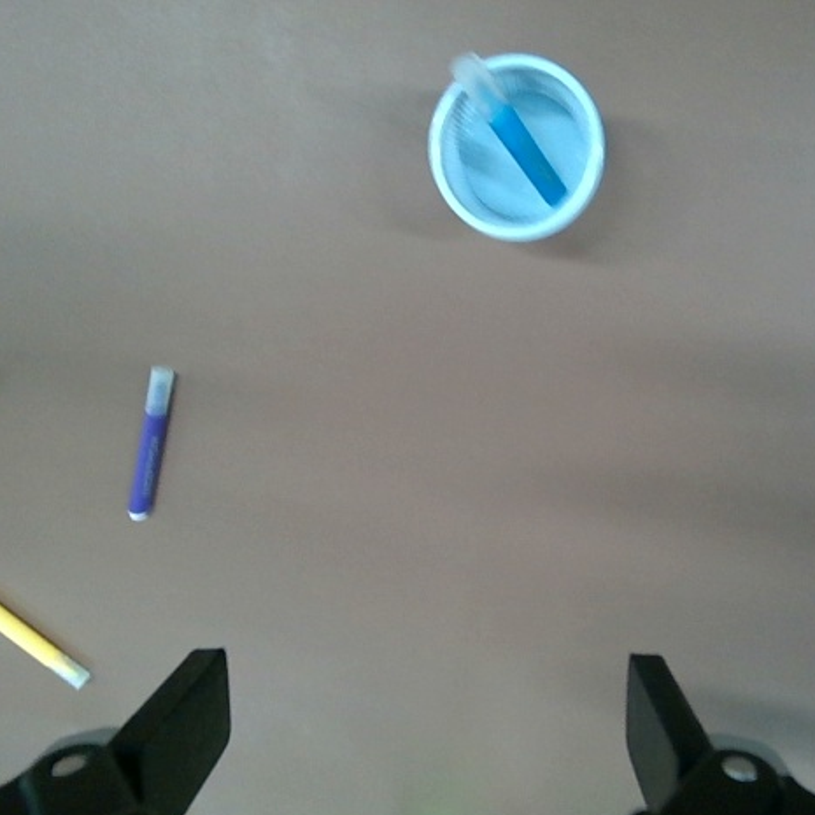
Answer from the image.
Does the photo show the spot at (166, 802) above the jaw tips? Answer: no
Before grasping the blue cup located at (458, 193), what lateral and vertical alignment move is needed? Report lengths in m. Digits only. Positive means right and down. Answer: (0.00, -0.16)
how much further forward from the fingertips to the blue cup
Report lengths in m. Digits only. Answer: 0.24
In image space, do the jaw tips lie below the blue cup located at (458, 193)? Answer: yes
